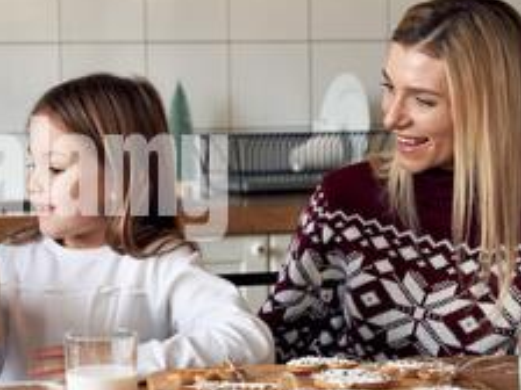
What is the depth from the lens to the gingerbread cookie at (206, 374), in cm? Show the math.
Edge pixels: (173, 376), (247, 370)
Physical size across the line of sight: about 7.2 cm
Size in pixels = sqrt((247 - 173)^2 + (376 - 370)^2) = 74 px
Focal length: about 1200 px
Depth = focal length * physical size / size in pixels = 1200 * 7.2 / 74 = 116.8 cm
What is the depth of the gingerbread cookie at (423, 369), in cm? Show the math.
Edge pixels: (380, 370), (457, 371)
Physical size across the line of sight: about 7.7 cm
Size in pixels = sqrt((457 - 380)^2 + (371 - 370)^2) = 77 px
Depth = focal length * physical size / size in pixels = 1200 * 7.7 / 77 = 120.0 cm
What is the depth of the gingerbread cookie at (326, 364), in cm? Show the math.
Edge pixels: (285, 367), (358, 361)
Physical size across the line of sight: about 7.5 cm
Size in pixels = sqrt((358 - 285)^2 + (367 - 361)^2) = 73 px
Depth = focal length * physical size / size in pixels = 1200 * 7.5 / 73 = 123.3 cm
